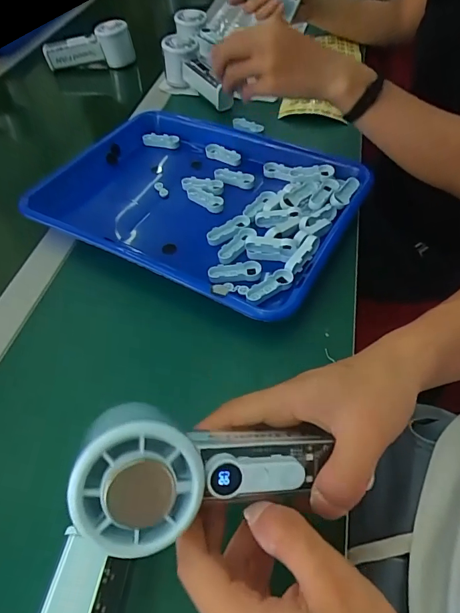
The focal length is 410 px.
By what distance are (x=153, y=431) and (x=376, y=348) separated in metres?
0.141

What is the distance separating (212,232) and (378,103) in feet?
0.669

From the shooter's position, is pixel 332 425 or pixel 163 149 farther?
pixel 163 149

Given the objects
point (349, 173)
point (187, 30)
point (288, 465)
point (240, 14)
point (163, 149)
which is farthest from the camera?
point (240, 14)

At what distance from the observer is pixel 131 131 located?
0.513 metres

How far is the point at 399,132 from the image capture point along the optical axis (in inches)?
16.01

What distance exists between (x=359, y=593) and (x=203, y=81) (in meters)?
0.590

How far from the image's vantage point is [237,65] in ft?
1.247

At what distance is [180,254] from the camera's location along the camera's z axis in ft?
1.346

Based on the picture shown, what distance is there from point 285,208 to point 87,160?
233 millimetres

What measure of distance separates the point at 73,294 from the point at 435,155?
0.391 metres

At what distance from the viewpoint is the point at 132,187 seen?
1.580 ft

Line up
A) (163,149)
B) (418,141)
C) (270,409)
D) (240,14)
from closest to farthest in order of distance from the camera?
(270,409) < (418,141) < (163,149) < (240,14)

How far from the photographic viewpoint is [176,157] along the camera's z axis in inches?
20.05

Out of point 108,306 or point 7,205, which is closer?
point 108,306

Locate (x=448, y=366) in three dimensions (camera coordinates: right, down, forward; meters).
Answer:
(0.136, 0.037, 0.253)

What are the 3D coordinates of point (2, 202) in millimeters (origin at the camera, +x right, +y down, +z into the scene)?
(-595, -272, 1061)

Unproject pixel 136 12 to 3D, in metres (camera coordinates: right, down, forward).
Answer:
(-0.230, -0.727, 1.004)

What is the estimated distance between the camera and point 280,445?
0.215 m

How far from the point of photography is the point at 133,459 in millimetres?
176

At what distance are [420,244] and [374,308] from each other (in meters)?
0.138

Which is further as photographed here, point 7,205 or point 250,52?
point 7,205

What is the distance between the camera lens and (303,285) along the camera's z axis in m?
0.351
